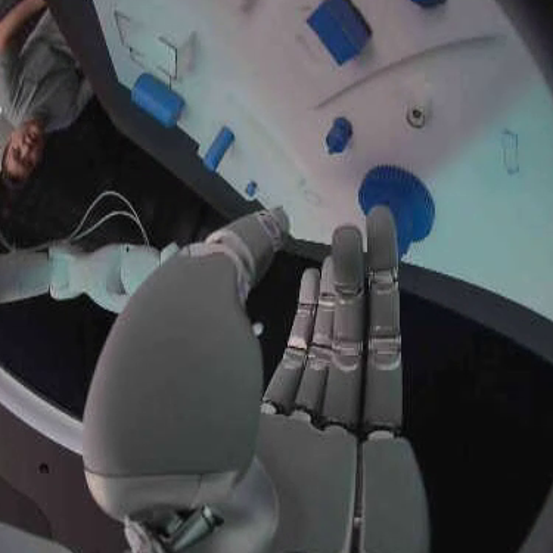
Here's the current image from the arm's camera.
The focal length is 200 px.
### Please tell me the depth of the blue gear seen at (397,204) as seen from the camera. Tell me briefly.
The estimated depth of the blue gear seen at (397,204) from the camera is 12.5 cm.

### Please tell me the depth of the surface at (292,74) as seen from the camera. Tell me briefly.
The estimated depth of the surface at (292,74) from the camera is 10.4 cm.

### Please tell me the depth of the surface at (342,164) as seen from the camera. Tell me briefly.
The estimated depth of the surface at (342,164) from the camera is 15.3 cm.

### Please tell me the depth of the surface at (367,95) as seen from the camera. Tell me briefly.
The estimated depth of the surface at (367,95) from the camera is 9.1 cm.

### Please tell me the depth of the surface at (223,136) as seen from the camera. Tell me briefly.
The estimated depth of the surface at (223,136) from the camera is 17.5 cm.

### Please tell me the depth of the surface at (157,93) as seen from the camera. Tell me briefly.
The estimated depth of the surface at (157,93) from the camera is 16.6 cm.

